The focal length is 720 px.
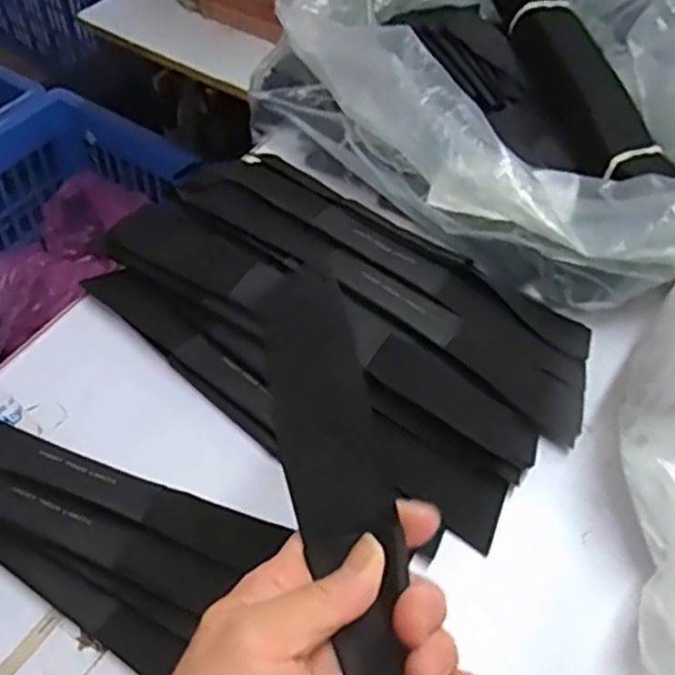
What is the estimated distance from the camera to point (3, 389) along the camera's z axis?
1.542ft

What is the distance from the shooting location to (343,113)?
60.4 centimetres

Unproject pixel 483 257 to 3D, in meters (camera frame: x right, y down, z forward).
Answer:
(0.109, -0.058, 0.565)

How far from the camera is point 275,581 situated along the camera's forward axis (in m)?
0.257

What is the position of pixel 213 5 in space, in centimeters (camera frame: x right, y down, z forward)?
(-15.6, -40.8, 93.4)

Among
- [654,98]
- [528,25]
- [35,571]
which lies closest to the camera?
[35,571]

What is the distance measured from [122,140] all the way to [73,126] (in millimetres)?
79

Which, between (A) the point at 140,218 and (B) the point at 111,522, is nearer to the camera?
(B) the point at 111,522

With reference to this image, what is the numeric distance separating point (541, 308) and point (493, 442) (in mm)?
129

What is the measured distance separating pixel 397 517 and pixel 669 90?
451 mm

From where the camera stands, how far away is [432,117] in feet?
1.769

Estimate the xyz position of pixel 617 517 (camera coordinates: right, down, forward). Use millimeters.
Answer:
(169, 110, 444)

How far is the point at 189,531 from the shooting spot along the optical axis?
39.9 cm

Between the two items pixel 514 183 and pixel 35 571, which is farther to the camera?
pixel 514 183

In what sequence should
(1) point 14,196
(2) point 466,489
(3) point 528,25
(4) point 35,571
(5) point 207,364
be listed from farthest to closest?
(1) point 14,196 → (3) point 528,25 → (5) point 207,364 → (2) point 466,489 → (4) point 35,571

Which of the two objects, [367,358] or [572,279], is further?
[572,279]

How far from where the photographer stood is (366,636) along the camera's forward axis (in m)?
0.267

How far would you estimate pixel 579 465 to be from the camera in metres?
0.463

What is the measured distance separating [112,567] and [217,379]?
0.157 m

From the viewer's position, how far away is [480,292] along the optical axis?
526 mm

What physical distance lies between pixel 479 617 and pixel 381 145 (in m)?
0.351

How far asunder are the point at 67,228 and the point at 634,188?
95.4 cm

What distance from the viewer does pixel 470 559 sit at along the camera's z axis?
0.418m
